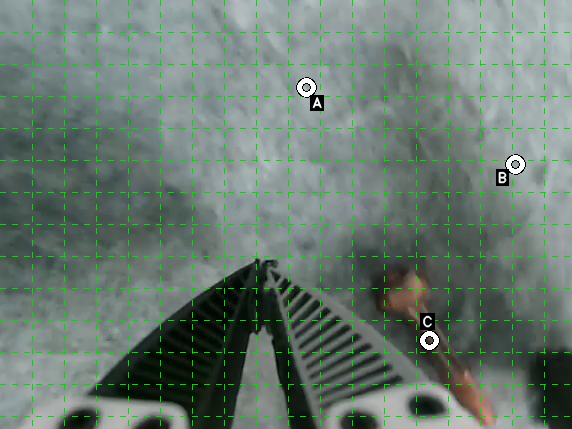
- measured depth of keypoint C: 16.5 cm
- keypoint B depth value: 18.0 cm
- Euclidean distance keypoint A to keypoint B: 9.3 cm
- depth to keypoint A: 15.7 cm
